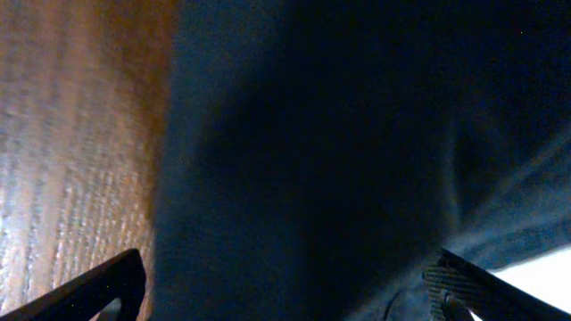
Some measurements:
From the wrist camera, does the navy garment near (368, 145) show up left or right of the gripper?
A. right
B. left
A.

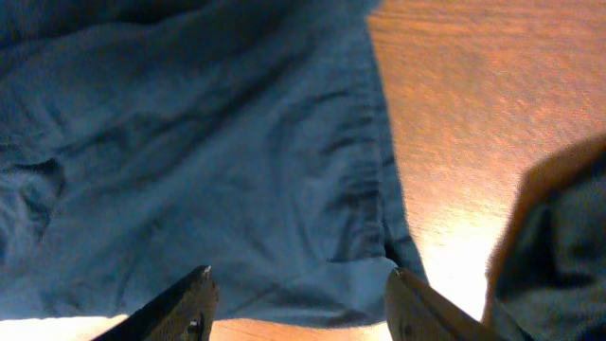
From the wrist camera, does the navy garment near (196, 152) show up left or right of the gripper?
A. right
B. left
B.

